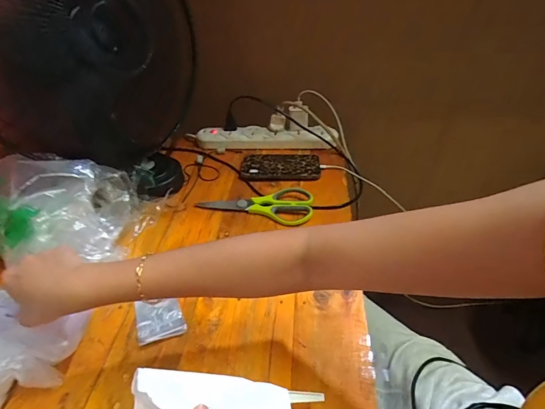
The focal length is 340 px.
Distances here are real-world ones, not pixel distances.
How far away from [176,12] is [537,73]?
70.5cm

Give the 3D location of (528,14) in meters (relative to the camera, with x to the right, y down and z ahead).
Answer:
(0.352, -0.261, 0.467)

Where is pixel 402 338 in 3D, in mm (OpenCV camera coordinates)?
(226, 232, 589)

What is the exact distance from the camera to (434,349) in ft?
1.915

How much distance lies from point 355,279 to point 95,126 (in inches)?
19.98

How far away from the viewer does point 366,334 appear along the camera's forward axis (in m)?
0.398

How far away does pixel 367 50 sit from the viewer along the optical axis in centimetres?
59.5

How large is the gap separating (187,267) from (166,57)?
1.387ft

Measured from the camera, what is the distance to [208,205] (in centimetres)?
58.7

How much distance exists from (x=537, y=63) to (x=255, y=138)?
551 millimetres

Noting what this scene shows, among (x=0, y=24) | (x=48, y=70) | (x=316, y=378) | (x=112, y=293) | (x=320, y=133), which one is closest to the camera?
(x=112, y=293)

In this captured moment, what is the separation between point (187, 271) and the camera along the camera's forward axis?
1.045 ft

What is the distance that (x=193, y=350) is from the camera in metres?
0.396

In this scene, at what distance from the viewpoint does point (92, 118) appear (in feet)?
1.854

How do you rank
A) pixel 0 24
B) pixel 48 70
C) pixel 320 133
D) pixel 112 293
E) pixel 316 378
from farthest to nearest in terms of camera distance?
pixel 320 133, pixel 48 70, pixel 0 24, pixel 316 378, pixel 112 293

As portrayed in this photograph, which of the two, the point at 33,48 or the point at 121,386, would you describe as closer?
the point at 121,386

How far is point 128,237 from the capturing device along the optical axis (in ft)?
1.769

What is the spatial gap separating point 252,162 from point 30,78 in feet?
1.232

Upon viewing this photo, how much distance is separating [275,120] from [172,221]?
12.15 inches

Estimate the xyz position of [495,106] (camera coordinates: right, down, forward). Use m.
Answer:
(0.486, -0.215, 0.739)

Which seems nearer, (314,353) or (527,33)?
(314,353)

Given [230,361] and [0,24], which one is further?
[0,24]

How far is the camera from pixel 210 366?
382 millimetres
